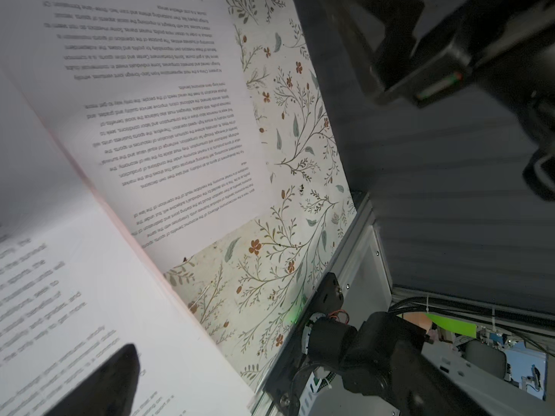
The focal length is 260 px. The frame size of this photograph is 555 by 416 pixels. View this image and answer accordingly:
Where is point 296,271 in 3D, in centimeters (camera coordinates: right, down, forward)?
(2.6, 8.6, 37.6)

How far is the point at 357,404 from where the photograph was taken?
20.72 inches

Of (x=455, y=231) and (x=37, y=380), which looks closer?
(x=37, y=380)

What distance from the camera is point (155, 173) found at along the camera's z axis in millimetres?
222

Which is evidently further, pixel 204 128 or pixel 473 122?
pixel 473 122

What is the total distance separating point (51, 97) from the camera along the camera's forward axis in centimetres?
16.9

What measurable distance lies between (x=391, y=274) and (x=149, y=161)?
25.17 inches

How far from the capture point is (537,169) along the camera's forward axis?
183mm

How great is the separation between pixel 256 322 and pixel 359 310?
0.30 metres

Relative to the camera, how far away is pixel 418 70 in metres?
0.16

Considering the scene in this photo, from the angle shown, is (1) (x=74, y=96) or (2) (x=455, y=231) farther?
(2) (x=455, y=231)

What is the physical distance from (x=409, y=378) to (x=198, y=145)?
0.781 feet

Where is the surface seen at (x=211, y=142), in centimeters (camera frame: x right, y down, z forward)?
(-7.0, -6.4, 26.8)

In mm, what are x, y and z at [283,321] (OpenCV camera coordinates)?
(7, 146, 353)

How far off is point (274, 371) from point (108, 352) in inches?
9.03

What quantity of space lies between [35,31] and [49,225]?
0.13 metres

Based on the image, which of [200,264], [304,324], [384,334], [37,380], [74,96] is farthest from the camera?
[304,324]

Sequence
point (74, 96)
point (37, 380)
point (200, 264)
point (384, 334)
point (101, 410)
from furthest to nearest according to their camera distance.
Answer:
point (384, 334)
point (200, 264)
point (74, 96)
point (37, 380)
point (101, 410)

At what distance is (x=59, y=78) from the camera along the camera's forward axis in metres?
0.17

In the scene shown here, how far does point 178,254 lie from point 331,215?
0.28 m

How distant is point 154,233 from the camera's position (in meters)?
0.22

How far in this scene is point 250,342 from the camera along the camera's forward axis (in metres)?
0.31

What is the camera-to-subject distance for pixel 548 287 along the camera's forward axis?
489mm
